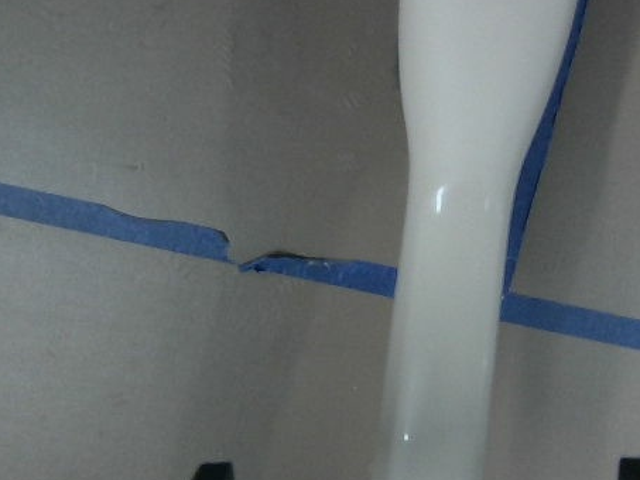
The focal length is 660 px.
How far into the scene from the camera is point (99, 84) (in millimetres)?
197

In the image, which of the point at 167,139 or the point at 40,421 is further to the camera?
the point at 40,421

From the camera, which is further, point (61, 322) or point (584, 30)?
point (61, 322)

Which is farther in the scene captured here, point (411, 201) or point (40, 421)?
point (40, 421)

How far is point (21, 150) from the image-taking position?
0.668 feet

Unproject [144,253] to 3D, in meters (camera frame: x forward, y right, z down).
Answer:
(0.208, -0.054, 0.004)

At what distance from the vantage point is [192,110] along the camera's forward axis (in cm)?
19.6

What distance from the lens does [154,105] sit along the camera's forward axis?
197 millimetres

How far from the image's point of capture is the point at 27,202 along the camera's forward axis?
8.16 inches

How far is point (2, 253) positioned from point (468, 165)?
0.151 m

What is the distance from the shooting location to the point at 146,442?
0.224 m

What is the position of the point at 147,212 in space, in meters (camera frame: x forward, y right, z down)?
(0.205, -0.052, -0.008)

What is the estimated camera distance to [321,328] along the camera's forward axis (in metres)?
0.209

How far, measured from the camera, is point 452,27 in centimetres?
13.5

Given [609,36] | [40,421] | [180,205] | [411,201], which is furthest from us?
[40,421]

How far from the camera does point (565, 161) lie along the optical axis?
0.190 m

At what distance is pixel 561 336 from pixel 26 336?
0.561ft

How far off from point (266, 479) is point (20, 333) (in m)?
0.093

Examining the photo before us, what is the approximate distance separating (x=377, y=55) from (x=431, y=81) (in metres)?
0.054

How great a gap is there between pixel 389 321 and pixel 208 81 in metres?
0.091

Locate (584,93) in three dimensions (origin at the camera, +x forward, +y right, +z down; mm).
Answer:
(185, 76, -42)

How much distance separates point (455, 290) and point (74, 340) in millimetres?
135

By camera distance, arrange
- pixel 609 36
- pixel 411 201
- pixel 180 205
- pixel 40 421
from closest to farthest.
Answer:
pixel 411 201 < pixel 609 36 < pixel 180 205 < pixel 40 421
